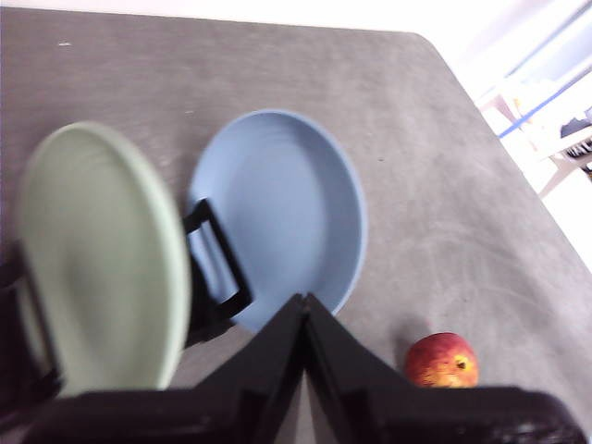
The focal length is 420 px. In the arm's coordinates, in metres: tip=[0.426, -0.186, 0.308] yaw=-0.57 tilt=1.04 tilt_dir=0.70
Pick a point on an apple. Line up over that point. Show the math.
Apple: pixel (443, 360)
Where the gripper would land: (148, 437)
Gap right in the picture ~ 0.274 m
Gap up in the picture ~ 0.080 m
Picture right, in the arm's axes = (cos(yaw), sin(yaw)) = (cos(-0.57), sin(-0.57)) = (0.842, -0.540)
Picture up, in the arm's axes = (-sin(yaw), cos(yaw)) = (0.540, 0.842)
Move = gap right * picture right + gap up * picture up = 0.274 * (0.842, -0.540) + 0.080 * (0.540, 0.842) = (0.274, -0.081) m
New position = tip + move = (0.426, -0.186) + (0.274, -0.081) = (0.700, -0.267) m
Length of the move = sqrt(0.274**2 + (-0.081)**2) = 0.286 m
Lined up before the move (within 0.02 m)? 0.286 >= 0.02, so no
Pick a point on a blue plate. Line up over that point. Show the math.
Blue plate: pixel (277, 208)
Where the gripper would land: (148, 437)
Gap right in the picture ~ 0.065 m
Gap up in the picture ~ 0.184 m
Picture right, in the arm's axes = (cos(yaw), sin(yaw)) = (cos(-0.57), sin(-0.57)) = (0.842, -0.540)
Picture up, in the arm's axes = (-sin(yaw), cos(yaw)) = (0.540, 0.842)
Move = gap right * picture right + gap up * picture up = 0.065 * (0.842, -0.540) + 0.184 * (0.540, 0.842) = (0.154, 0.120) m
New position = tip + move = (0.426, -0.186) + (0.154, 0.120) = (0.580, -0.066) m
Length of the move = sqrt(0.154**2 + 0.120**2) = 0.195 m
Lined up before the move (within 0.02 m)? 0.195 >= 0.02, so no
